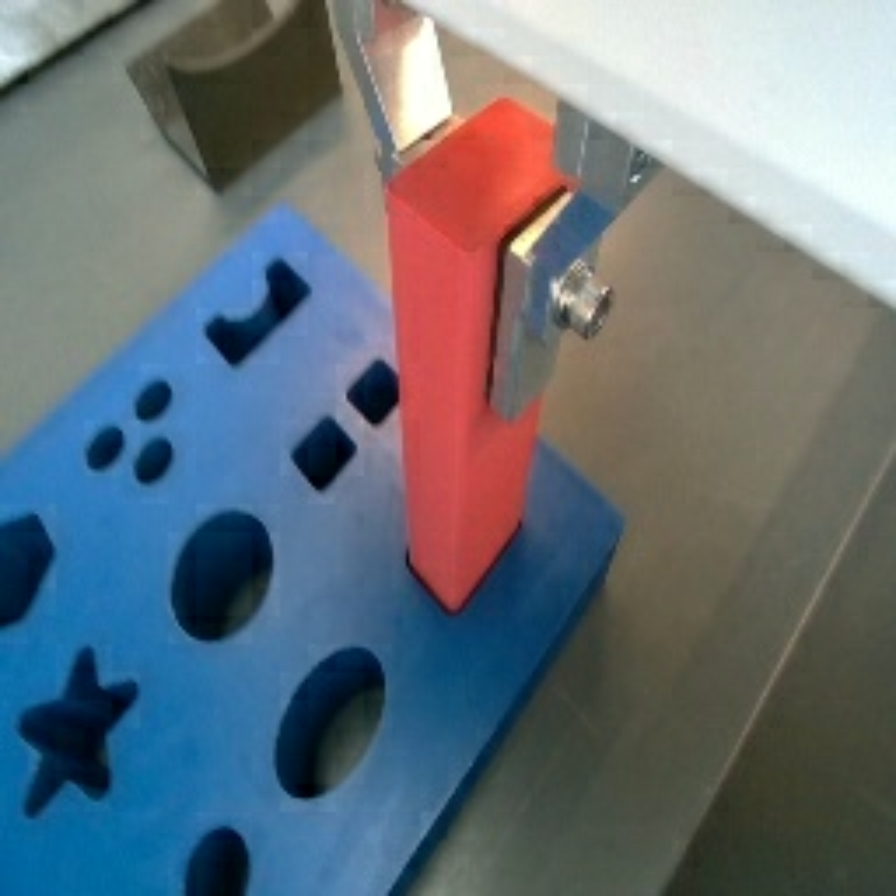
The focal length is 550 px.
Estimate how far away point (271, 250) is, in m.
0.294
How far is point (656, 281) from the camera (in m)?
0.324
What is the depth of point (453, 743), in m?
0.189
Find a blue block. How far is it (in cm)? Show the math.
Location: (204, 565)
Endpoints: (30, 442), (440, 822)
Apparent span = √((440 − 30)² + (822 − 442)²) = 559 px
Physical span ≈ 22.8 cm
Distance from the camera = focal length × physical span ÷ apparent span = 550 × 22.8 ÷ 559 = 22.4 cm
